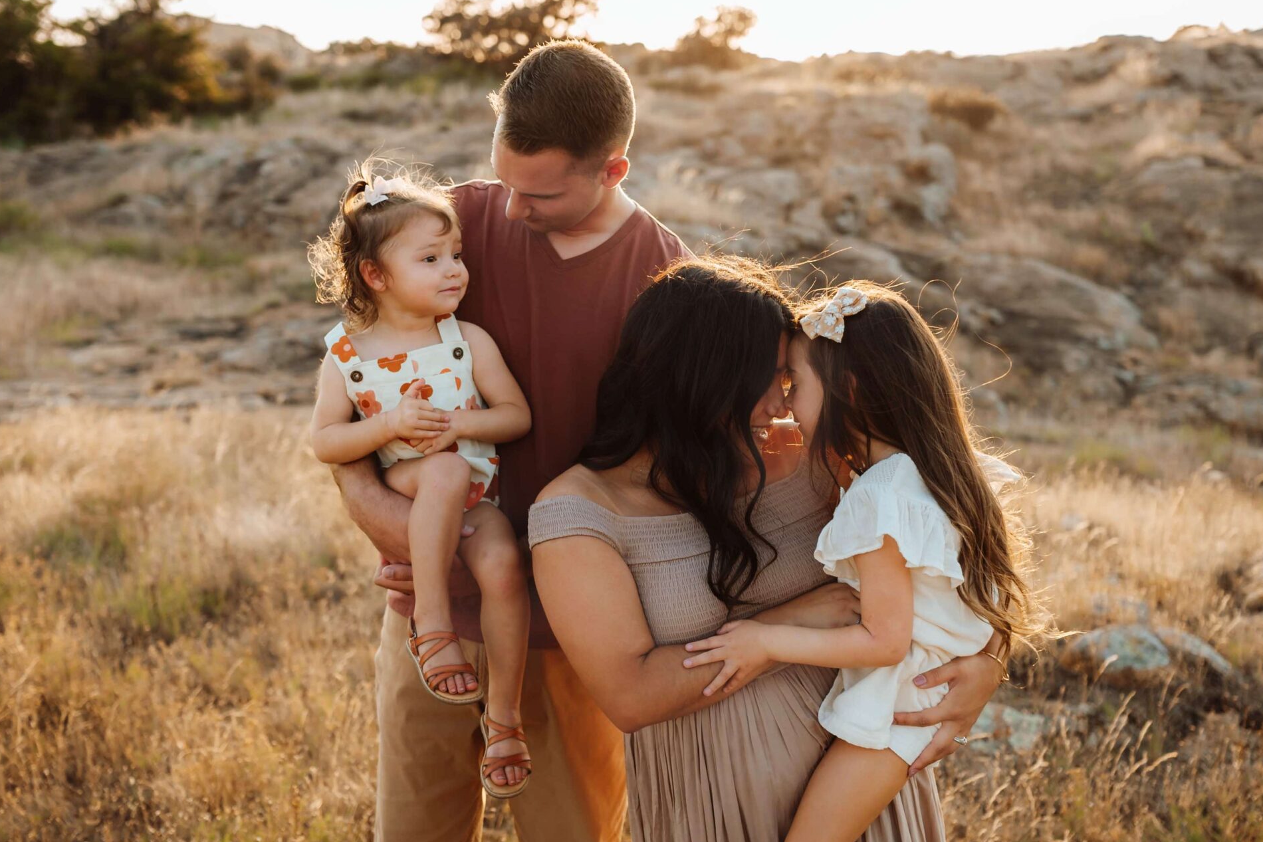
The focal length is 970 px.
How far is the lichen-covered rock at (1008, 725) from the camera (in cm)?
418.8
